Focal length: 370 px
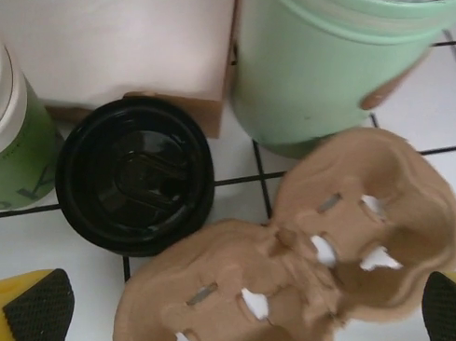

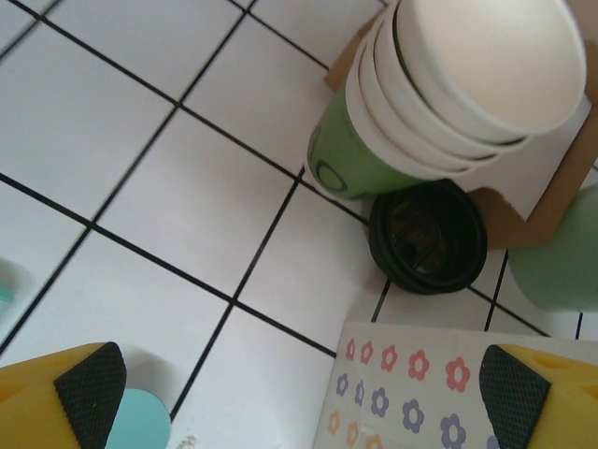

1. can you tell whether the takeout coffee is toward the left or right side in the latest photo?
right
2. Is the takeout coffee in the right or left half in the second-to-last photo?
left
